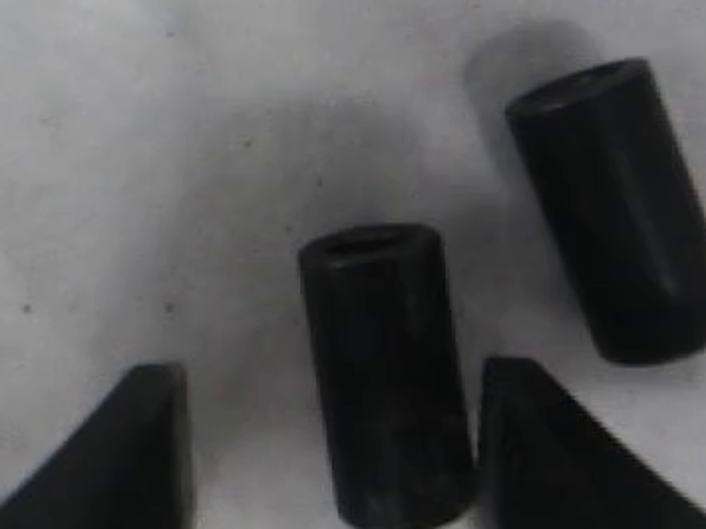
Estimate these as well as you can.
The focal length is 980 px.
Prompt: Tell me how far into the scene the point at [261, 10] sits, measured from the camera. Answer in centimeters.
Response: roughly 12.4 centimetres

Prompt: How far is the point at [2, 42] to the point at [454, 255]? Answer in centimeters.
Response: roughly 6.5 centimetres

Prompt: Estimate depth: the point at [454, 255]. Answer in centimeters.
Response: roughly 13.4 centimetres

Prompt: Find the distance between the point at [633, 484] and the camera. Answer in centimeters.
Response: roughly 8.9 centimetres

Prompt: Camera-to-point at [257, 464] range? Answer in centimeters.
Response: roughly 13.7 centimetres

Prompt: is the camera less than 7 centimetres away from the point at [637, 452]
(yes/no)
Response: no

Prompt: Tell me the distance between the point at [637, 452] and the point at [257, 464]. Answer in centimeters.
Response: roughly 5.3 centimetres

